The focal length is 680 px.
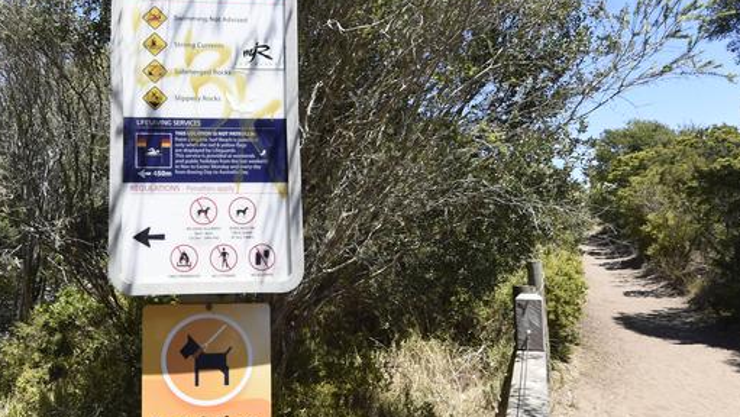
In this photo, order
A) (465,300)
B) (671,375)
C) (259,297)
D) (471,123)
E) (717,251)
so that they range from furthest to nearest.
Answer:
(717,251)
(671,375)
(465,300)
(471,123)
(259,297)

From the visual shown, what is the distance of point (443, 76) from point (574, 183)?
15.2ft

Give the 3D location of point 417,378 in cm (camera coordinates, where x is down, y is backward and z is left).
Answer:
(170, -684, -48)

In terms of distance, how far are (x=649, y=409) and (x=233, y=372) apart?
313 inches

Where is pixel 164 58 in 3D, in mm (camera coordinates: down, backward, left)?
(-478, -2169, 656)

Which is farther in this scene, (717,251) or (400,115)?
(717,251)

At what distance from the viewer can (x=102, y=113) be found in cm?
493

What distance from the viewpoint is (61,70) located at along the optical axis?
15.5 feet

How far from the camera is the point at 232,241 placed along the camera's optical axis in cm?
216

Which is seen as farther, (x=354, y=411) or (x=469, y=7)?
(x=354, y=411)

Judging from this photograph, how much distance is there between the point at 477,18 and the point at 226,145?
2042 mm

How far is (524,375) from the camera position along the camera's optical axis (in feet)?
16.7

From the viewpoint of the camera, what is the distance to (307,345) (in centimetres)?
495

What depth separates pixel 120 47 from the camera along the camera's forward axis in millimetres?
2148

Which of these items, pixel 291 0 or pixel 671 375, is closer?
pixel 291 0

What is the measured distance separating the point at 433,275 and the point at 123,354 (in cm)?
428

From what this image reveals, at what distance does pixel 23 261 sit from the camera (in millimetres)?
9873

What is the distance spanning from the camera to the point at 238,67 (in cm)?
220

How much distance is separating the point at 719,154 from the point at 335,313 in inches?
547

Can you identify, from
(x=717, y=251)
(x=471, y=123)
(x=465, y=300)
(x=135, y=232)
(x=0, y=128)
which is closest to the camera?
(x=135, y=232)

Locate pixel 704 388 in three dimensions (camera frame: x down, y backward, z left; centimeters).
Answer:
(262, -1002, -487)

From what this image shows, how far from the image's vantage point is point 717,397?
31.6ft

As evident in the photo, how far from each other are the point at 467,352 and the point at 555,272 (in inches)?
147
